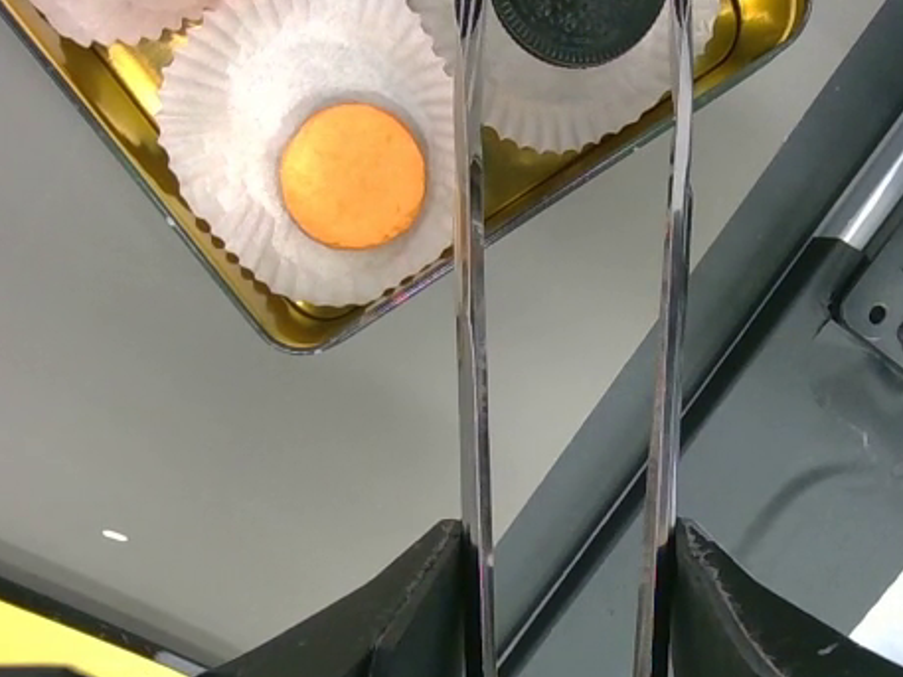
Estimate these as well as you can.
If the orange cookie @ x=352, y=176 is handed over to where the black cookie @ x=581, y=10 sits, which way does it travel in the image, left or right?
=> right
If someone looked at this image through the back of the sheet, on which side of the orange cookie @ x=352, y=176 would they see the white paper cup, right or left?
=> left
